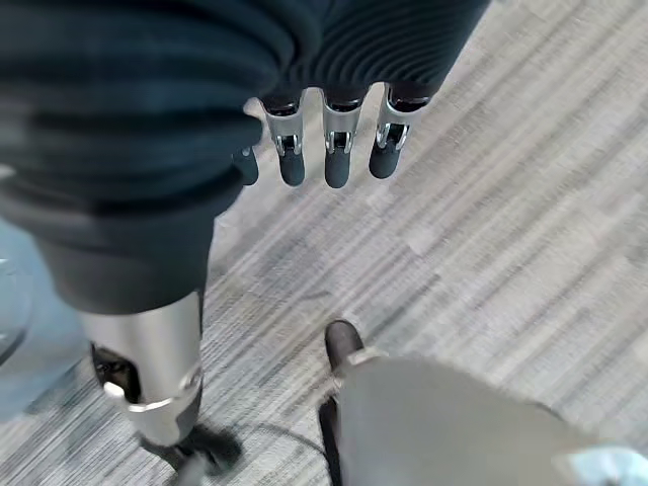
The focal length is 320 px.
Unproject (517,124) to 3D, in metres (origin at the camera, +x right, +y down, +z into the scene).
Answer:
(0.378, -0.243, 0.579)

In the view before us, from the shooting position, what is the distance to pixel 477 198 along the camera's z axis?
1.896ft

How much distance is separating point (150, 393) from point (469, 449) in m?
0.177

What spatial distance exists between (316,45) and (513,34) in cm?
74.4

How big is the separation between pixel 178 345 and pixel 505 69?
0.747 metres

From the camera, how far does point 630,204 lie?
54.7cm

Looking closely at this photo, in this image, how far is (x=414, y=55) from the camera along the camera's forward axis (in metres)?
0.081

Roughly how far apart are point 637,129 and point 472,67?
0.304 meters

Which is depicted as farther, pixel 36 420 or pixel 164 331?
pixel 36 420

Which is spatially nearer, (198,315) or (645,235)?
(198,315)

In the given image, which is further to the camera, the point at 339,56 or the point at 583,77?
the point at 583,77

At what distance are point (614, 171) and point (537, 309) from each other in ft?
0.901

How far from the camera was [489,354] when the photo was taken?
560mm

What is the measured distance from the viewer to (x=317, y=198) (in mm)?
614

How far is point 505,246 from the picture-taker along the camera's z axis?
56.7cm

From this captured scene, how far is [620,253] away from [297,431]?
64.2 cm

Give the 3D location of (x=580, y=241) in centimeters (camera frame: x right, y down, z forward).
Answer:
(47.1, -3.0, 55.3)

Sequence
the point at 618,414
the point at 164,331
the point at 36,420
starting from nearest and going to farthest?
the point at 164,331 → the point at 618,414 → the point at 36,420

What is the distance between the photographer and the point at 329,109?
14.1cm

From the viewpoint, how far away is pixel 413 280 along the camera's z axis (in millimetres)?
580

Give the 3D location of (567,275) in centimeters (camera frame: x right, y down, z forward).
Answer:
(44.7, 3.0, 55.3)

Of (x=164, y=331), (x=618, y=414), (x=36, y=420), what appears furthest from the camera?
(x=36, y=420)

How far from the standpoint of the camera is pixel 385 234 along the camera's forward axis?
59.2cm
